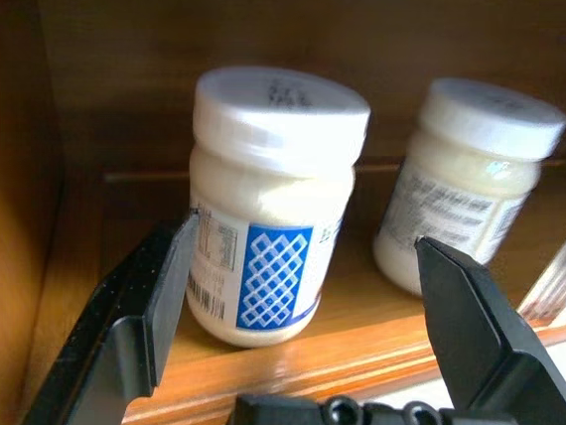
lens-to-white jar at <271, 210> distance: 0.13 m.
the point at <163, 296> or the point at <5, 386> farther away: The point at <5, 386>.
Euclidean the point at <553, 374>–the white jar at <271, 210>: 0.08 m.
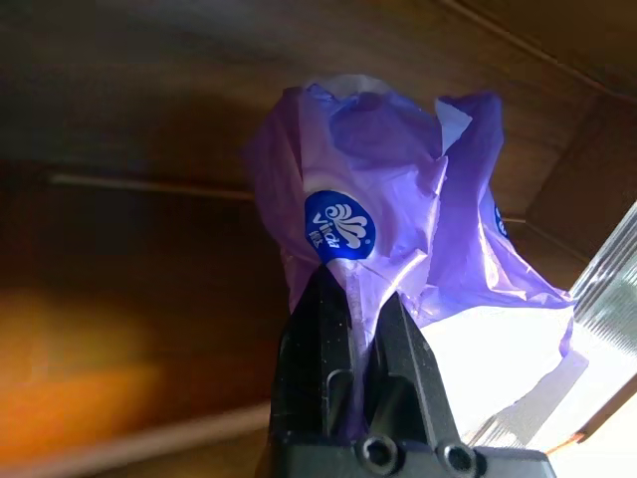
lens-to-purple box at <398, 228> distance: 0.09 m.
the point at <320, 392> or the point at <343, 219> farther away: The point at <343, 219>.
Euclidean the purple box at <398, 228>–the point at <560, 340>: 0.09 m.
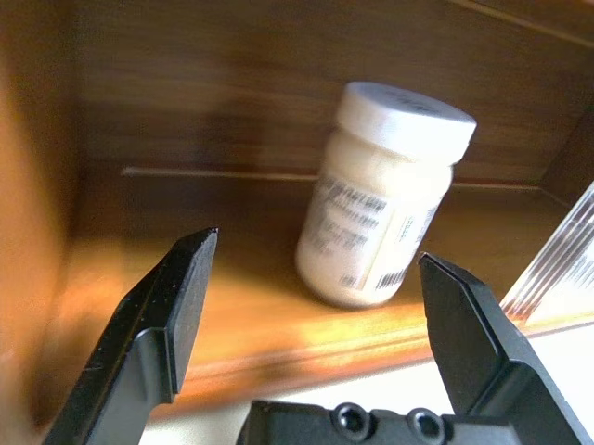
lens-to-short white plastic jar at <386, 194> distance: 0.14 m.
the point at <443, 333> or the point at <301, 318> farther away: The point at <301, 318>.
Euclidean the point at <341, 179>–the short white plastic jar at <386, 194>: 0.02 m.
